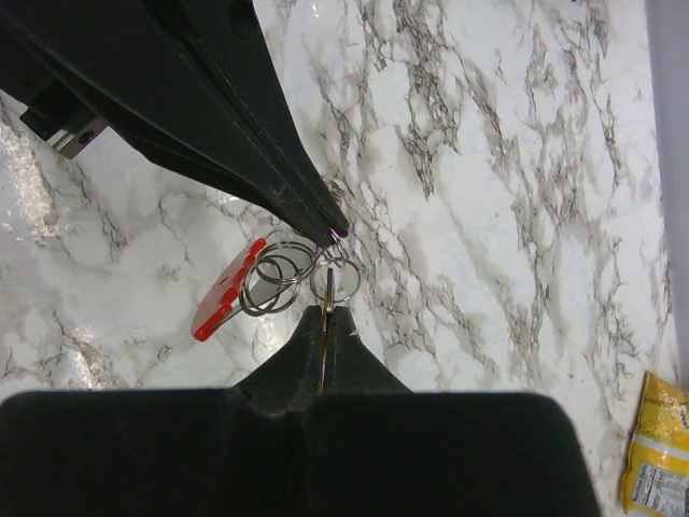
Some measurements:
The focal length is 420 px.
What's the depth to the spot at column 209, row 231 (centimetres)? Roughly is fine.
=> 33
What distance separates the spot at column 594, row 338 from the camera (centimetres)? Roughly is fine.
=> 49
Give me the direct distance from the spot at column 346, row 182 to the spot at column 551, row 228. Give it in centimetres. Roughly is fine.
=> 24
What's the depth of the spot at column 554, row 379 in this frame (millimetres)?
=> 469
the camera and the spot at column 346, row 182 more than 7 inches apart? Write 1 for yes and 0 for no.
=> 1
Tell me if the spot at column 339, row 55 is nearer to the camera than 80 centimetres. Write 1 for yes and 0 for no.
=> 1
